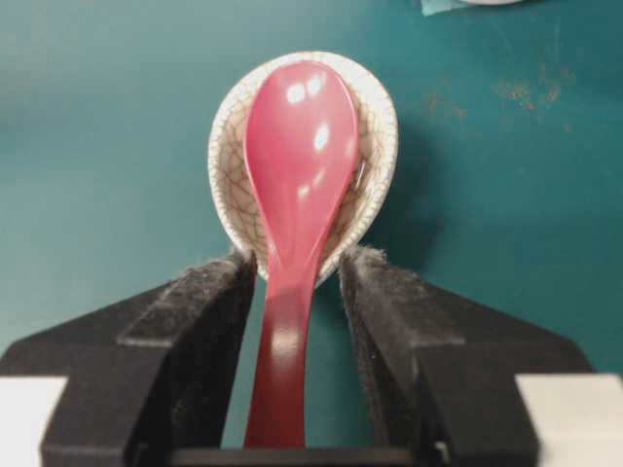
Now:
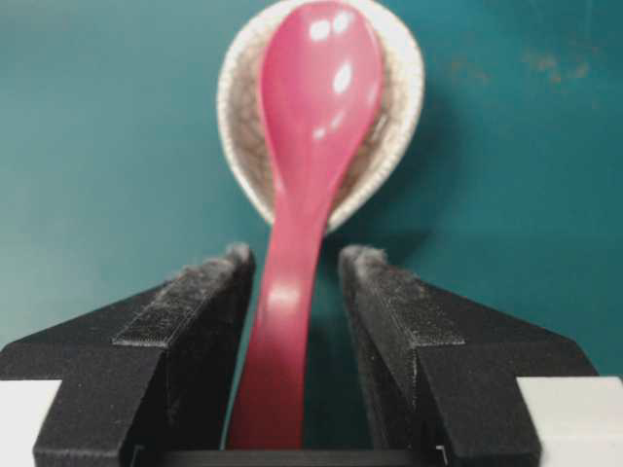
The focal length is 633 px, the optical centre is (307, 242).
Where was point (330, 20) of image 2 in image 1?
[304, 83]
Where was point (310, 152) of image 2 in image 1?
[297, 207]
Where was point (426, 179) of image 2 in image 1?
[413, 217]
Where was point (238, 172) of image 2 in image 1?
[233, 234]
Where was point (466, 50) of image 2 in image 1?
[441, 87]
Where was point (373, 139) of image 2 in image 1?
[356, 187]
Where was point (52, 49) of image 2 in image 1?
[54, 131]
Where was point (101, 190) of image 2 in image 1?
[110, 260]
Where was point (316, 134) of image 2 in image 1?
[302, 192]
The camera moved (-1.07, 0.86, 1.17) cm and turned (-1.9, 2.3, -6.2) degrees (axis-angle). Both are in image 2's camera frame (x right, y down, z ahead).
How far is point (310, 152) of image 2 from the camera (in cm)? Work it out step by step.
In image 1: (297, 207)
Lens distortion: small
With the camera's turn undone = (297, 207) rotated by (1.9, -2.3, 6.2) degrees = (277, 184)
Parallax in x = 277 - 310 = -33 px
Pixels from centre = 277 - 307 = -30 px
Depth = (focal length * move right - pixels from centre * move ahead) / parallax = (633 * (-1.07) - (-30) * 1.17) / (-33) = (-677.31 - (-35.1)) / (-33) = -642.21 / (-33) = 19.5 cm
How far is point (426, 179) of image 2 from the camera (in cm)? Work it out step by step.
In image 1: (413, 217)
Lens distortion: small
With the camera's turn undone = (413, 217) rotated by (1.9, -2.3, 6.2) degrees = (390, 206)
Parallax in x = 390 - 426 = -36 px
Pixels from centre = 390 - 307 = 83 px
Depth = (focal length * move right - pixels from centre * move ahead) / parallax = (633 * (-1.07) - 83 * 1.17) / (-36) = (-677.31 - 97.11) / (-36) = -774.42 / (-36) = 21.5 cm
